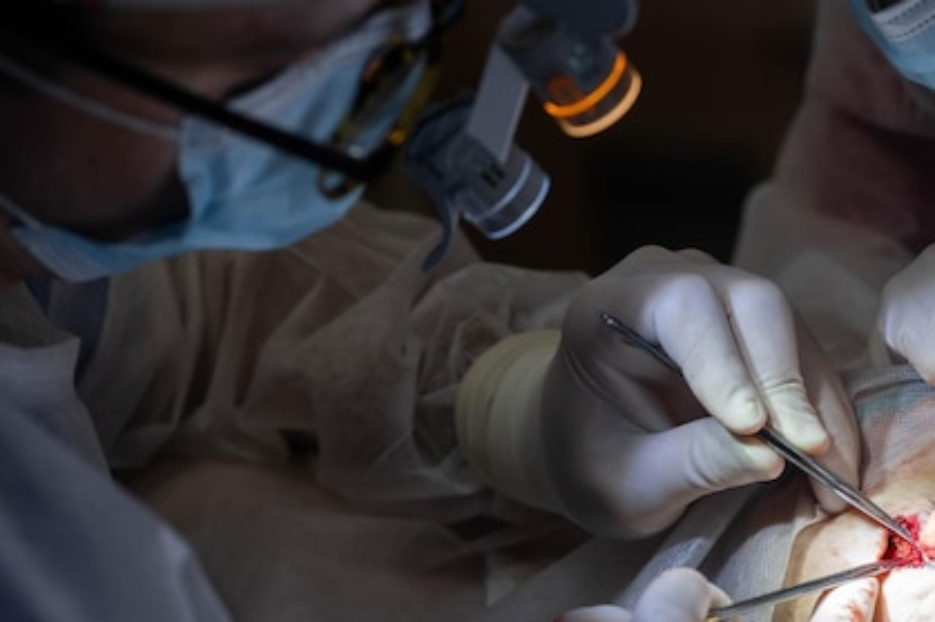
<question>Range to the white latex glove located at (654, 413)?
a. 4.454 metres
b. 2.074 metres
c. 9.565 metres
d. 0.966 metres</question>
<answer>d.</answer>
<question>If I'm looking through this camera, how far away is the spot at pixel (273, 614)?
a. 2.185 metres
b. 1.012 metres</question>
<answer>b.</answer>
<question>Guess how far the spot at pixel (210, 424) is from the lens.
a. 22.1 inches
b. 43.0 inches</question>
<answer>b.</answer>
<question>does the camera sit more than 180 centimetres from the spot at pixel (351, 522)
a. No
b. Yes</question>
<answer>a.</answer>
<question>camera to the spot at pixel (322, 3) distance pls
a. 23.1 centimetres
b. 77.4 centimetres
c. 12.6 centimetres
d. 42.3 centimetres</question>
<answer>b.</answer>
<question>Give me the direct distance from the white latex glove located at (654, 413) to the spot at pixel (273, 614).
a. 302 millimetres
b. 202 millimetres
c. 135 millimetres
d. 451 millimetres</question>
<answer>b.</answer>
